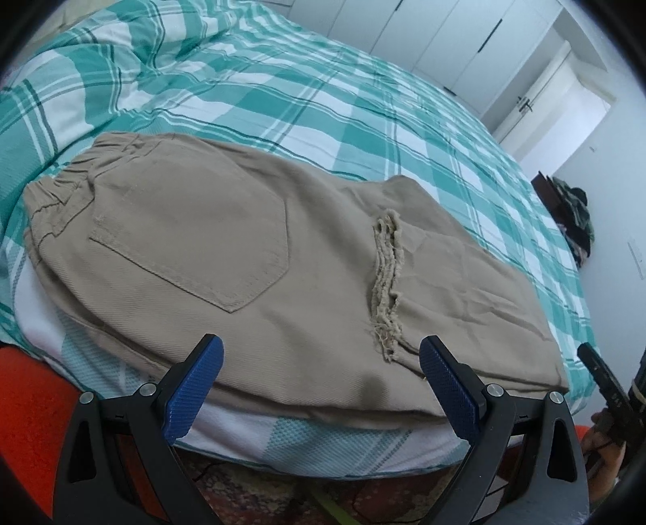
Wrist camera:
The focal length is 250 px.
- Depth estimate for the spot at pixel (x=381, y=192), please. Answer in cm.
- ~26.6 centimetres
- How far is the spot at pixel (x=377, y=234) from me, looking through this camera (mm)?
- ~225 millimetres
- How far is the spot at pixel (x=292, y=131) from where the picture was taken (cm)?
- ~30.9 centimetres
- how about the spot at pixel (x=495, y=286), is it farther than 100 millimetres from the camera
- yep
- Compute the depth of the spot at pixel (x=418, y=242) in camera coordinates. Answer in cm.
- ~23.7 centimetres
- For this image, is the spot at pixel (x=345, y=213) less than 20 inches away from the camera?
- yep
